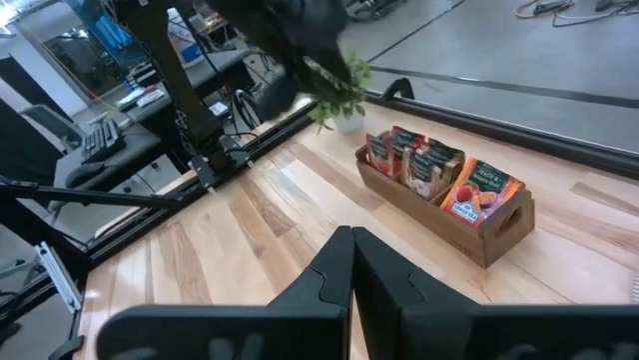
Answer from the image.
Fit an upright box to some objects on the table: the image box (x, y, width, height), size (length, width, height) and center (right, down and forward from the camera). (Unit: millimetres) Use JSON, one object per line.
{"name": "brown wooden box", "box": [355, 146, 180, 122], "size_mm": [241, 78, 53], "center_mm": [132, 33, 425]}

